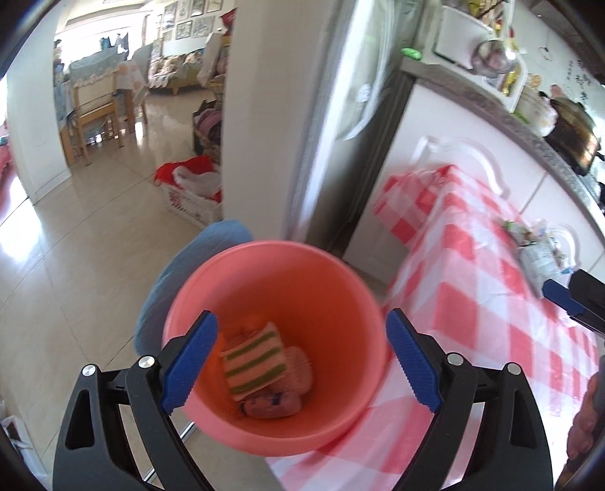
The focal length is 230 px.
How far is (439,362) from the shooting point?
0.067m

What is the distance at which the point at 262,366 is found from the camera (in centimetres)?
32.8

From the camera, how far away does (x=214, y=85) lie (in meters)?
0.898

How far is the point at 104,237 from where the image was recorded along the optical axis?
81.2 cm

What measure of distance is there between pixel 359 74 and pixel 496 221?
38.2 centimetres

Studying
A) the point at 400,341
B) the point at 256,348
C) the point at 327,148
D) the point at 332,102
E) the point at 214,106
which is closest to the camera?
the point at 400,341

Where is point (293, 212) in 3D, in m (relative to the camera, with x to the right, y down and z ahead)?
(-0.017, -0.062, 0.379)

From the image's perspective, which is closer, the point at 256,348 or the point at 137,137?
the point at 256,348

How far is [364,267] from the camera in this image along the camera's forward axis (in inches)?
31.72

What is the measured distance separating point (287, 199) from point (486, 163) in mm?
490

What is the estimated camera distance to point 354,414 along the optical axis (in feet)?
0.524

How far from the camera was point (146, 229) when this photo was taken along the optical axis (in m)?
0.897

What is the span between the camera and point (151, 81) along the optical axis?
2634mm

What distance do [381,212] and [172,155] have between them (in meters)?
1.499

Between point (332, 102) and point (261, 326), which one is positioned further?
point (261, 326)

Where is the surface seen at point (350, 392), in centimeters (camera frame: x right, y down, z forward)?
(5.0, 15.5, 21.3)

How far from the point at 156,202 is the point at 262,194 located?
0.932m

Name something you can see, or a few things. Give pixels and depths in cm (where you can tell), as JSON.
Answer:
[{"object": "blue cushion", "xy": [182, 280]}, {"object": "pink bin", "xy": [265, 249], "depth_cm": 26.6}, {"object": "laundry basket", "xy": [193, 200], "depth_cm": 86.0}, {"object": "green-striped sponge", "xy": [253, 363], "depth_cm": 33.7}, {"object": "counter", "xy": [491, 102]}]
